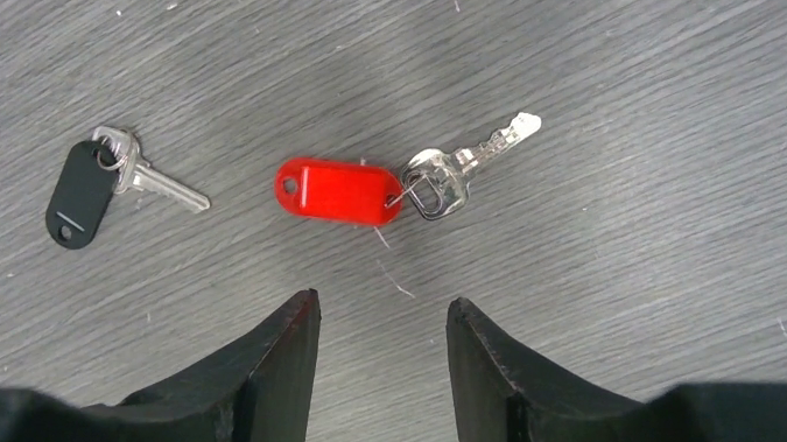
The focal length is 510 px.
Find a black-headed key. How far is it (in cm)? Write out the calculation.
Position in the image: (83, 189)
Edges: (57, 184), (107, 204)
Apparent size = √((107 − 57)² + (204 − 184)²) = 54 px
Physical size ≈ 2.3 cm
Depth = focal length × physical size ÷ apparent size = 510 × 2.3 ÷ 54 = 21.7 cm
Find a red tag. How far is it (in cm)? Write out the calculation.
Position in the image: (327, 189)
Edges: (275, 184), (399, 199)
Apparent size = √((399 − 275)² + (199 − 184)²) = 125 px
Physical size ≈ 4.7 cm
Depth = focal length × physical size ÷ apparent size = 510 × 4.7 ÷ 125 = 19.2 cm
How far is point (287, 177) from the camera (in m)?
0.188
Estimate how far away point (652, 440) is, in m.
0.040
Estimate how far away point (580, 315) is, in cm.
18.5
